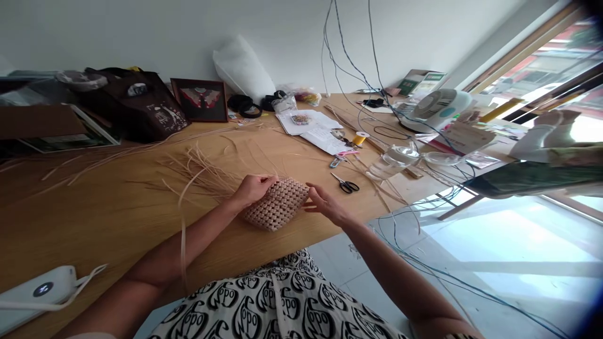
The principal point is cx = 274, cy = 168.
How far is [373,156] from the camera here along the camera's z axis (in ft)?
2.128

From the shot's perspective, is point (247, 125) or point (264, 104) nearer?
point (247, 125)

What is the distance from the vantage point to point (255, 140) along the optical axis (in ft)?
2.096

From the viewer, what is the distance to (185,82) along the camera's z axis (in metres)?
0.655

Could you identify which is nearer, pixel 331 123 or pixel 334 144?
pixel 334 144

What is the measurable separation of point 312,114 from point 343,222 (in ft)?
2.811

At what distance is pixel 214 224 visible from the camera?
26.1cm

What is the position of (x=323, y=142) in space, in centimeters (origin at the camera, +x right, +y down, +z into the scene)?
(22.2, -15.9, 67.2)

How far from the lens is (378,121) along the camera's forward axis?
965mm

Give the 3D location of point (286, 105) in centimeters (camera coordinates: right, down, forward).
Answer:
(6.4, -48.6, 85.6)

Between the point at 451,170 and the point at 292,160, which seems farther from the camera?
the point at 451,170

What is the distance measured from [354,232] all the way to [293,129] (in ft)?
2.049

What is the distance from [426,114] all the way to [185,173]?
4.132 feet

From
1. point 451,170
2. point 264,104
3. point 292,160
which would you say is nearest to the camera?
point 292,160

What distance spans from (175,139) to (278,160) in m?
0.421

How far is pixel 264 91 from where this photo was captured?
0.959 meters

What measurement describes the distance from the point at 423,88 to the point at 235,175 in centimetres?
223.7

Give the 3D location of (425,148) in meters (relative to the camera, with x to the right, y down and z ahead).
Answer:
(0.784, -0.138, 0.770)

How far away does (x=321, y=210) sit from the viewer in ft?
0.972

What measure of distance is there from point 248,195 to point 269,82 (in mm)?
1084

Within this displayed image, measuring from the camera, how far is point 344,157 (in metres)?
0.614

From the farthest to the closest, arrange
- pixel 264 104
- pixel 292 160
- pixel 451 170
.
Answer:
pixel 264 104 > pixel 451 170 > pixel 292 160

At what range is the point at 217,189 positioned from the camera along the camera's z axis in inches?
16.85
